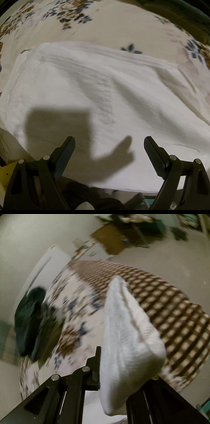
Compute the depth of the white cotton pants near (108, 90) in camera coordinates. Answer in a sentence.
It's roughly 151 millimetres from the lens.
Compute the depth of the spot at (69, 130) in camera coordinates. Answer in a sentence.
It's roughly 143 millimetres from the lens.
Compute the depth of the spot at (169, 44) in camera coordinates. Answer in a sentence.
It's roughly 160 millimetres from the lens.
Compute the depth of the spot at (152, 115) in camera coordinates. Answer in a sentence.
It's roughly 148 millimetres from the lens.
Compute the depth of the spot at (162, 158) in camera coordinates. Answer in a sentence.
It's roughly 64 millimetres from the lens.
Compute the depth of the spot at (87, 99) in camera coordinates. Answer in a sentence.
It's roughly 150 millimetres from the lens.
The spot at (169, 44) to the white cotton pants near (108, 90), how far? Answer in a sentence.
I get 184 millimetres.
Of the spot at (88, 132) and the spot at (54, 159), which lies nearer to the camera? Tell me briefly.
Looks like the spot at (54, 159).
